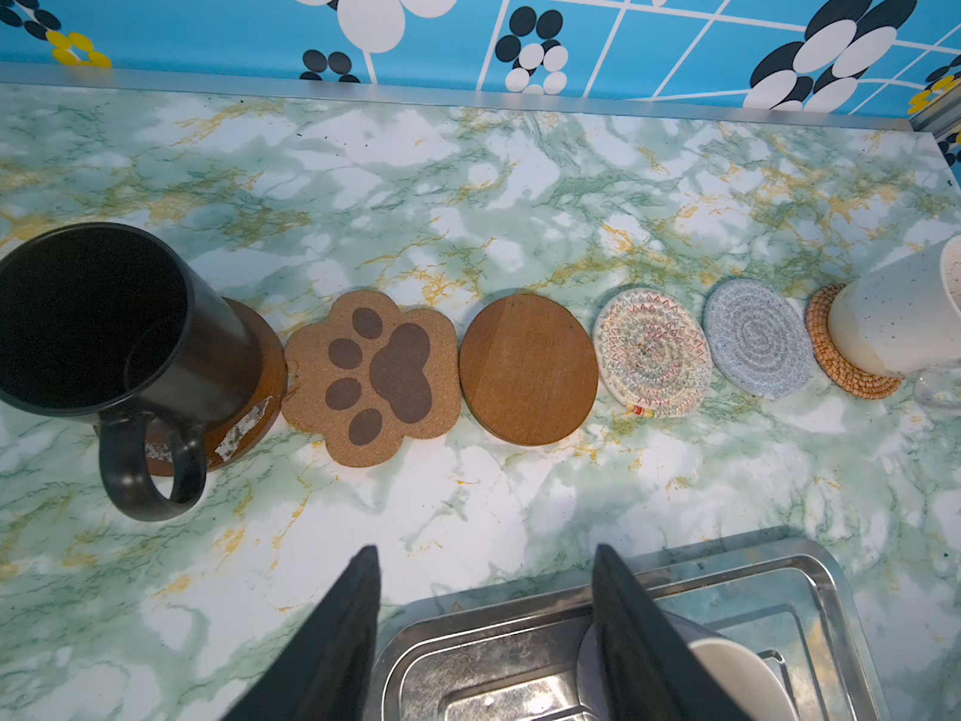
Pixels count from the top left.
- Trimming a strip off just one side edge, which side, left or right, would you crop to cut out the black mug at <89, 324> but keep the brown disc at <261, 399>?
Options: left | right
- left
- To keep clear of the black mug at <89, 324>, which way should the gripper head, left or right, from the camera's view?
Options: right | left
- right
